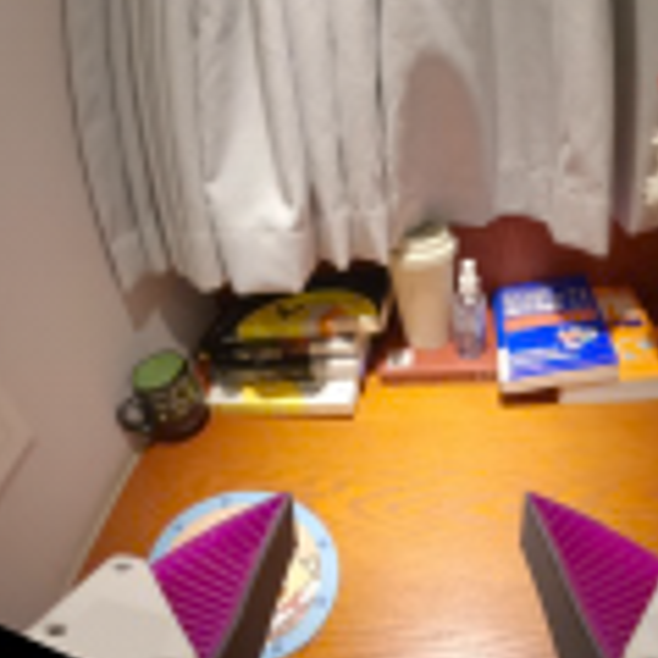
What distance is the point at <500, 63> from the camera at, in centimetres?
Around 50.5 centimetres.

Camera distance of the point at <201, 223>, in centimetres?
Around 50.6 centimetres.

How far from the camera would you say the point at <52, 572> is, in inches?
Around 17.3 inches.

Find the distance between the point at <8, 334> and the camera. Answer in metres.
Around 0.426 metres.

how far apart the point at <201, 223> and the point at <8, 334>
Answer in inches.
Around 9.8 inches.

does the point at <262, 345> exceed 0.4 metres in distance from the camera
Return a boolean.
True

